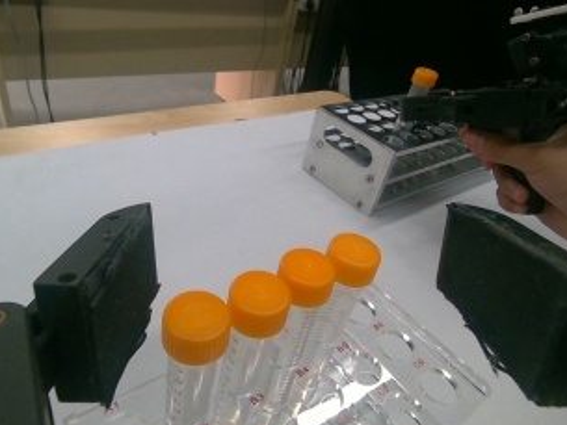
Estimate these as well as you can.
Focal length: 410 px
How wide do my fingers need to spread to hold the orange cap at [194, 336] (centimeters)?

1.9 cm

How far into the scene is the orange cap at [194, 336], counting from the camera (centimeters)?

11.5 cm

